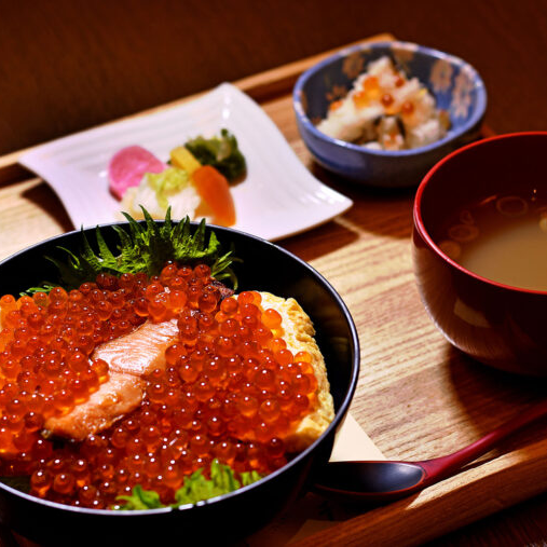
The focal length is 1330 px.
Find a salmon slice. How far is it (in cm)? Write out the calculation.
Pixel: (119, 381)
Edges: (68, 437), (172, 319)
Apparent size = √((172 − 68)² + (437 − 319)²) = 157 px
True size ≈ 4.9 cm
Depth = focal length × true size / apparent size = 1330 × 4.9 / 157 = 41.5 cm
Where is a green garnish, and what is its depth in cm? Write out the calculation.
Pixel: (142, 251)
Edges: (26, 290), (231, 249)
Apparent size = √((231 − 26)² + (290 − 249)²) = 209 px
True size ≈ 7.3 cm
Depth = focal length × true size / apparent size = 1330 × 7.3 / 209 = 46.5 cm
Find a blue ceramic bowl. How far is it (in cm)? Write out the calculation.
Pixel: (386, 163)
Edges: (298, 124), (486, 98)
Apparent size = √((486 − 298)² + (124 − 98)²) = 190 px
True size ≈ 8.5 cm
Depth = focal length × true size / apparent size = 1330 × 8.5 / 190 = 59.5 cm
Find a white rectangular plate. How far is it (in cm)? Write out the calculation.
Pixel: (168, 128)
Edges: (29, 151), (350, 200)
Apparent size = √((350 − 29)² + (200 − 151)²) = 325 px
True size ≈ 14.2 cm
Depth = focal length × true size / apparent size = 1330 × 14.2 / 325 = 58.1 cm
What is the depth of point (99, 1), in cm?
72.7
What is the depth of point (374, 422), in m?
0.460
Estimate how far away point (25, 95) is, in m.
0.671
